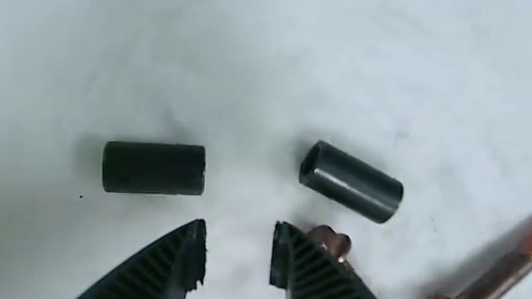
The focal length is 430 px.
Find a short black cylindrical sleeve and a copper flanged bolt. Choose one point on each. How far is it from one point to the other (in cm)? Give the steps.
Short black cylindrical sleeve: at (154, 168), depth ≈ 14.3 cm
Copper flanged bolt: at (479, 295), depth ≈ 15.6 cm
Gap across the image ≈ 12.3 cm
Depth gap = 15.6 − 14.3 = 1.3 cm
Straight-line distance = √(gap across the image² + depth gap²) = √(12.3² + 1.3²) = 12.4 cm
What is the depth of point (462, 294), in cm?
15.9
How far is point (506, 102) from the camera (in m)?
0.172
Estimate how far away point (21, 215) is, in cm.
14.9
